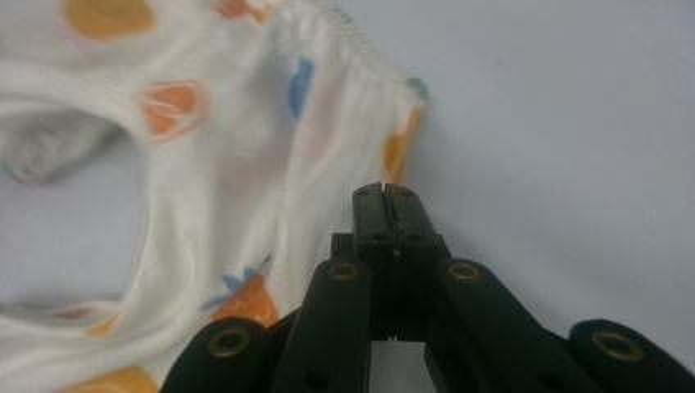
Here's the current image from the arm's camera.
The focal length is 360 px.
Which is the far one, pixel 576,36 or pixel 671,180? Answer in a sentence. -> Of pixel 576,36 and pixel 671,180, the one farther from the camera is pixel 576,36.
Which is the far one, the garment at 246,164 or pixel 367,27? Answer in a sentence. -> Of the garment at 246,164 and pixel 367,27, the one farther from the camera is pixel 367,27.
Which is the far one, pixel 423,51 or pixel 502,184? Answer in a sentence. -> Of pixel 423,51 and pixel 502,184, the one farther from the camera is pixel 423,51.
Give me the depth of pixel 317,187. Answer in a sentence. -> Pixel 317,187 lies at roughly 4.8 in from the camera.
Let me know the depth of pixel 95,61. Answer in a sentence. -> Measured from the camera, pixel 95,61 is 5.3 in away.
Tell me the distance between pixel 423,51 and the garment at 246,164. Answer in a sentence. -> Measured in 3D, the distance from pixel 423,51 to the garment at 246,164 is 4.1 in.
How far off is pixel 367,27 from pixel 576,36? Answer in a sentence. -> Pixel 576,36 and pixel 367,27 are 4.0 in apart.
